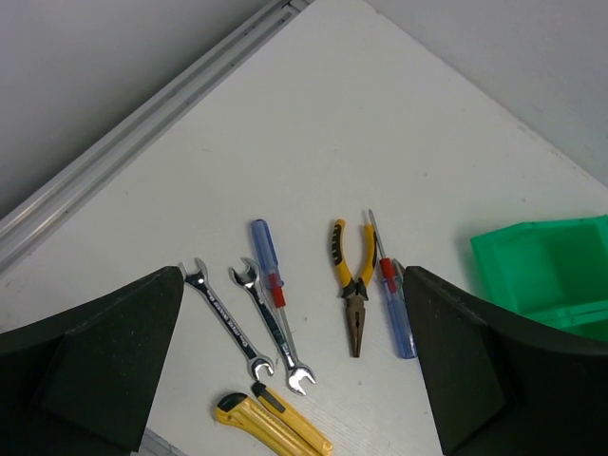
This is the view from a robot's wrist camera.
depth of pixel (352, 40)	0.598 m.
pixel (110, 354) camera range	0.096 m.
pixel (123, 226) depth estimate	0.391 m.
pixel (554, 246) or pixel (313, 289) nearer camera	Pixel (313, 289).
pixel (110, 354) → pixel (330, 408) length	0.337 m.
deeper of pixel (330, 408) and pixel (452, 348)	Pixel (330, 408).
